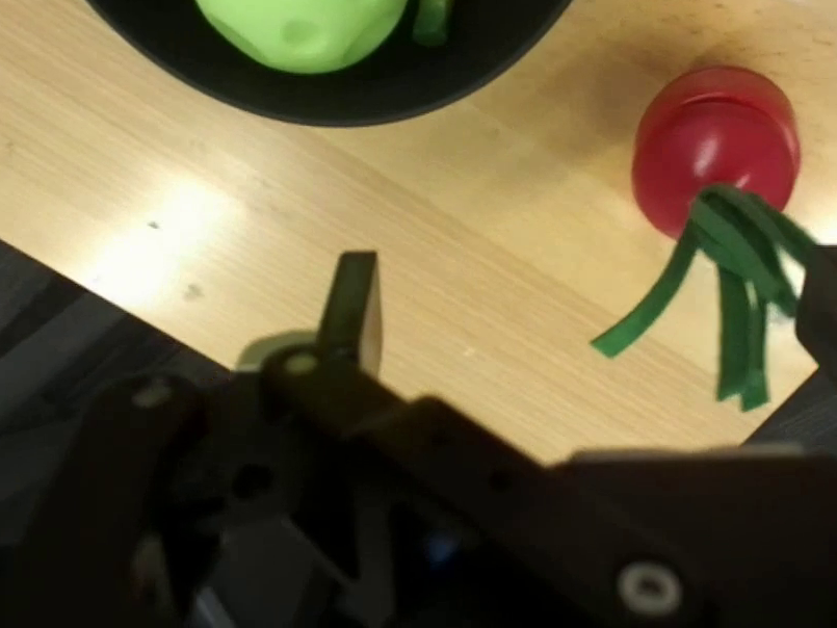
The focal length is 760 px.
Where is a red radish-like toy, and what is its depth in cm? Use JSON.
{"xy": [716, 149], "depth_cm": 22.1}
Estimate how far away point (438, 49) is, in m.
0.239
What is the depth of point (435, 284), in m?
0.312
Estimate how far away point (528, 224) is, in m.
0.295
